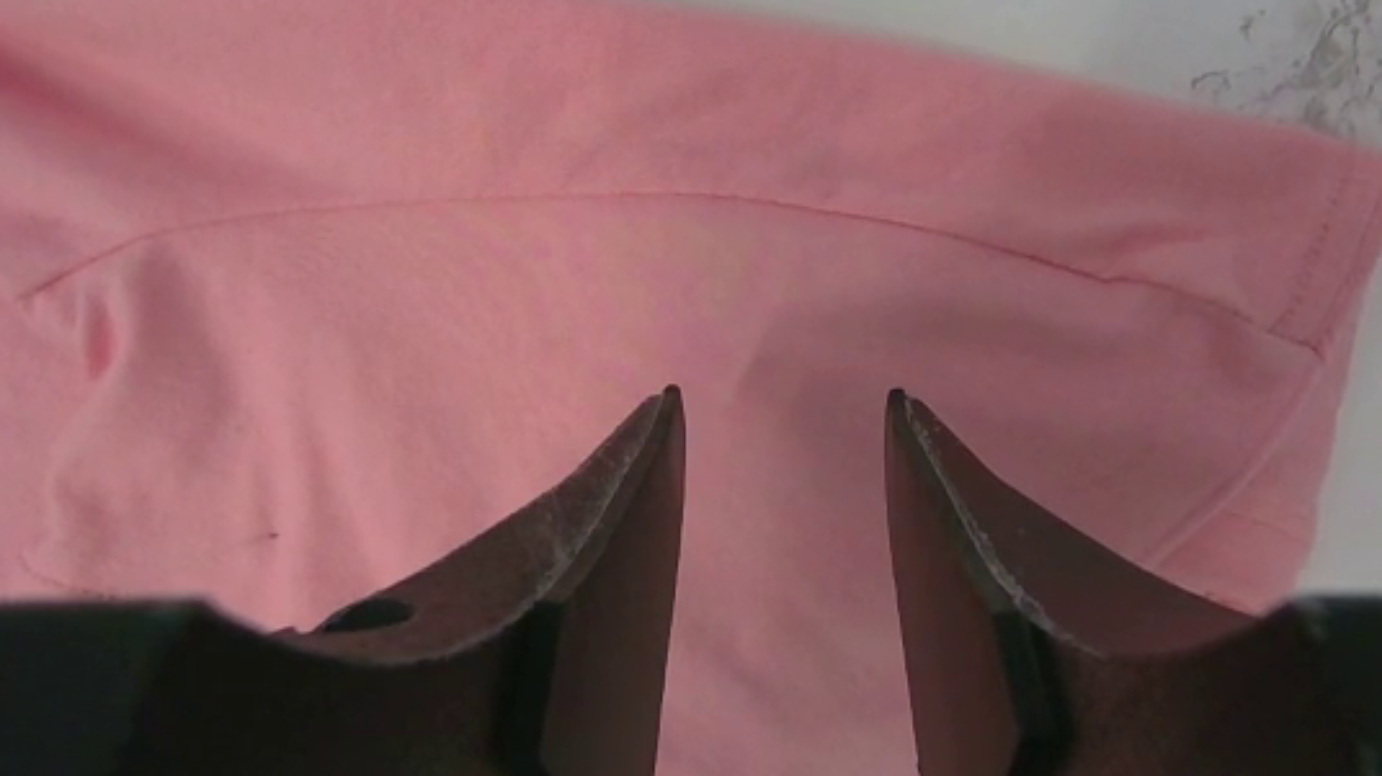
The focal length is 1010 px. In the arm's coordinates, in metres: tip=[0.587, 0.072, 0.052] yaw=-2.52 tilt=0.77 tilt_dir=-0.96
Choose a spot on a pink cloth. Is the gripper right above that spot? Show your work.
Pink cloth: at (362, 235)
Spot straight below the gripper: (781, 388)
Offset right in the image: about -0.072 m
Offset up in the image: about 0.026 m
Image right, in the arm's axes = (cos(yaw), sin(yaw)) = (cos(-2.52), sin(-2.52)) = (-0.813, -0.582)
Image up, in the arm's axes = (-sin(yaw), cos(yaw)) = (0.582, -0.813)
Move = offset right * image right + offset up * image up = -0.072 * (-0.813, -0.582) + 0.026 * (0.582, -0.813) = (0.074, 0.021) m
New position = tip + move = (0.587, 0.072) + (0.074, 0.021) = (0.661, 0.093) m
Distance to move = sqrt(0.074^2 + 0.021^2) = 0.077 m
Lined up (within 0.02 m)? 0.077 >= 0.02, so no
